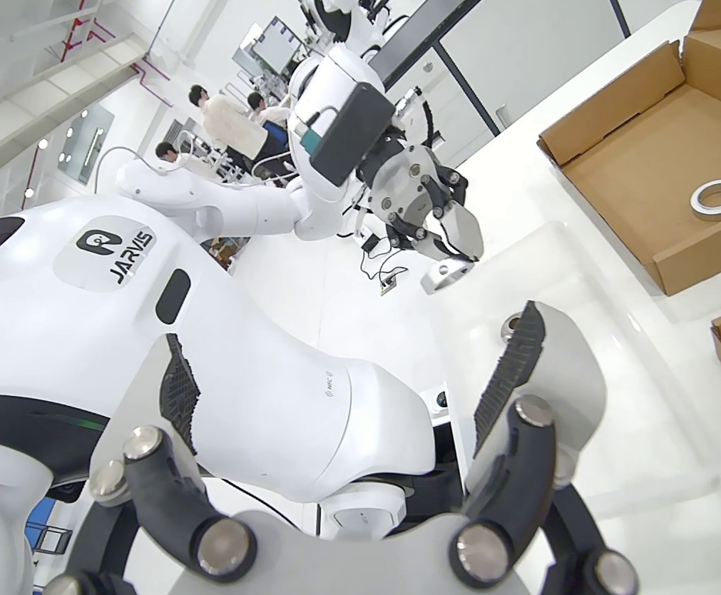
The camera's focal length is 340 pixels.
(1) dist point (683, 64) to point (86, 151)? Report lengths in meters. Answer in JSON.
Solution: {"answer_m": 6.98}
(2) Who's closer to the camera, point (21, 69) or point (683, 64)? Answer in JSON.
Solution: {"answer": "point (683, 64)"}
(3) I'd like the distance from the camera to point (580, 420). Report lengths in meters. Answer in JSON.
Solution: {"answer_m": 0.07}
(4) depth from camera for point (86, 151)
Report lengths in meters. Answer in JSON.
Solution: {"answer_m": 5.24}
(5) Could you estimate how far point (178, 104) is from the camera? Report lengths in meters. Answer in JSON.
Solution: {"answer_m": 5.50}
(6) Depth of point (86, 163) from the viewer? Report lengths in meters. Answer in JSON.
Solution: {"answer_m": 5.27}
